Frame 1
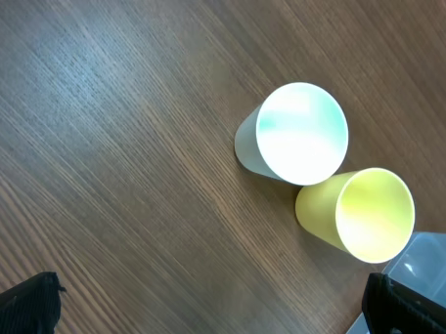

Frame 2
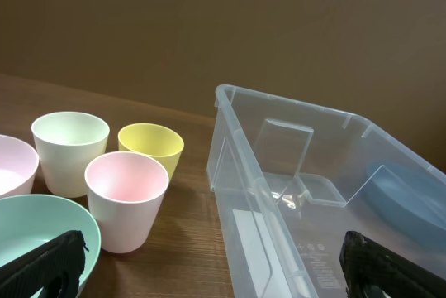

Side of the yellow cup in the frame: left.
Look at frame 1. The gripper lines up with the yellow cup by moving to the right.
